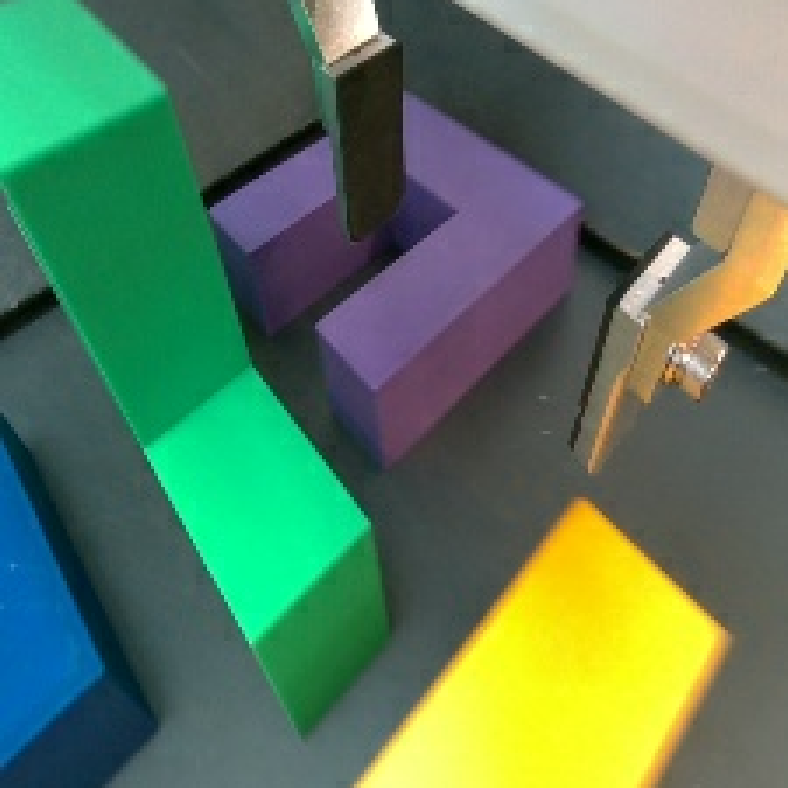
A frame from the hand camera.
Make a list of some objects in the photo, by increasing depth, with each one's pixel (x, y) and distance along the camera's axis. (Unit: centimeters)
1. purple block: [488, 239], 19.1 cm
2. purple block: [281, 239], 19.9 cm

